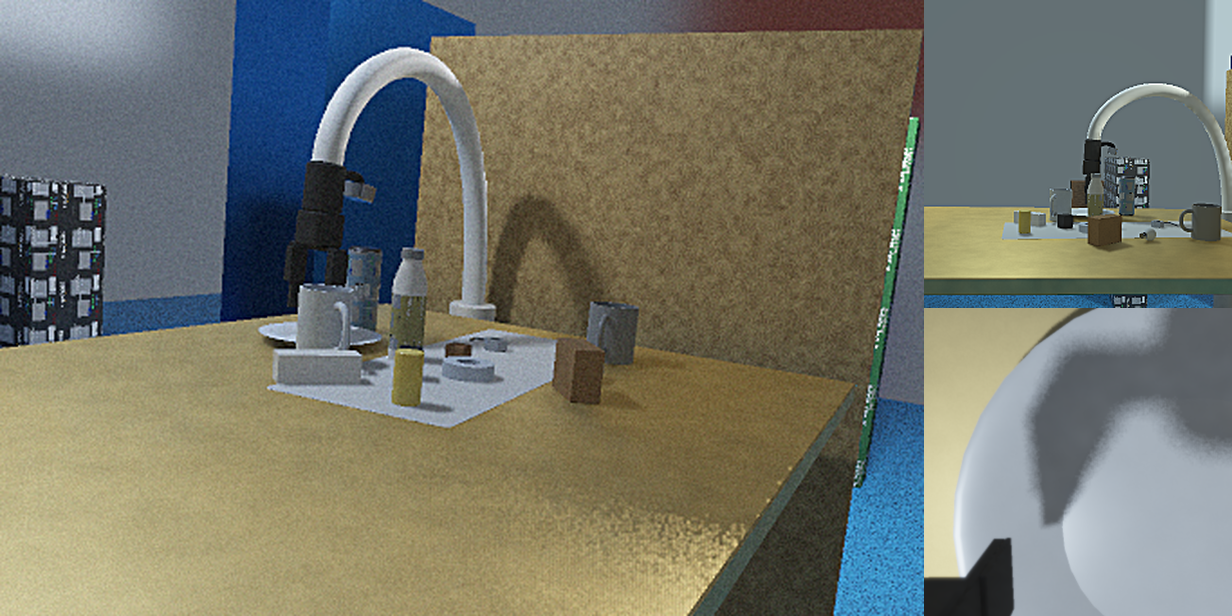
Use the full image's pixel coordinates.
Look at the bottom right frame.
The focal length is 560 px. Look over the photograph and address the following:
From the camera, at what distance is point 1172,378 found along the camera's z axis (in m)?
0.194

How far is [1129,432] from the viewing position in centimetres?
20.3

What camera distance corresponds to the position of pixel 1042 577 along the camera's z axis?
0.702 feet

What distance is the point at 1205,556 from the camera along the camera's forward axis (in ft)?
0.692

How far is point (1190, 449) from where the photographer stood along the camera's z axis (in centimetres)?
20.2

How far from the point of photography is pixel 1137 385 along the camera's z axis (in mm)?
195

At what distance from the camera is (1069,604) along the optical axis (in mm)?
217

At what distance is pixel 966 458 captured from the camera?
200 millimetres
